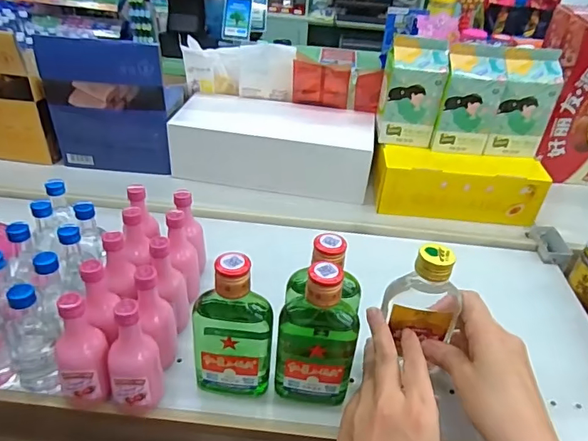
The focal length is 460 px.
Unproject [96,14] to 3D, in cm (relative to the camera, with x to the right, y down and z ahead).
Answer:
(-101.9, -106.6, 239.9)

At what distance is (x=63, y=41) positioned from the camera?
59.1 centimetres

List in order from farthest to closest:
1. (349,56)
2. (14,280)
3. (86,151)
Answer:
(349,56), (86,151), (14,280)

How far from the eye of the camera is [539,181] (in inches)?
23.80

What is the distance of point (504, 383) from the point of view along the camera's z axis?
1.088 ft

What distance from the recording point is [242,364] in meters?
0.376

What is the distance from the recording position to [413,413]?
0.312m

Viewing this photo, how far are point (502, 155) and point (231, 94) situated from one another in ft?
1.368

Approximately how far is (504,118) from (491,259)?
0.194 meters

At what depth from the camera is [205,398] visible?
40.6cm

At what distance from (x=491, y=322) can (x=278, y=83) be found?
482 millimetres

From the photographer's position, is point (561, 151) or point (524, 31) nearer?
point (561, 151)

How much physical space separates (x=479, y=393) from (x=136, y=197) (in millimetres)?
361

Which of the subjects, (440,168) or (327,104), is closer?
(440,168)

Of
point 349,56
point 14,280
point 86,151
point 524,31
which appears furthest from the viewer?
point 349,56

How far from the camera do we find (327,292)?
33.4 cm

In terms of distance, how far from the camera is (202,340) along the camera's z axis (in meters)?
0.378

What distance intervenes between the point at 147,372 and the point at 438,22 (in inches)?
91.25

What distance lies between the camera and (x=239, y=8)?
2.193 m

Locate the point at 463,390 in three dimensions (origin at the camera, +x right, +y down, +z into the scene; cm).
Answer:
(12.6, 12.6, 34.5)

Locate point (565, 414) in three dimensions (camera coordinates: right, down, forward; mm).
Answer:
(242, 173, 415)

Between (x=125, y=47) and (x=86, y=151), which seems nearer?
(x=125, y=47)

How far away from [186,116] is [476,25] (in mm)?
2117
